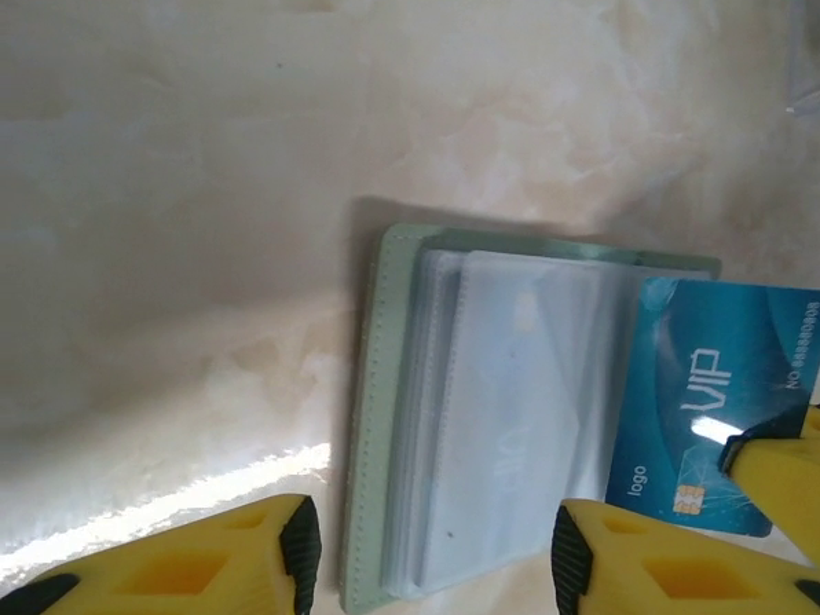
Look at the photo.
The blue card @ (725, 355): how far in front of the fingers, along the direction the hand points? -> 7.4 cm forward.
Give the lateral move that would center the gripper on the blue card @ (725, 355). -> 8.8 cm to the right or so.
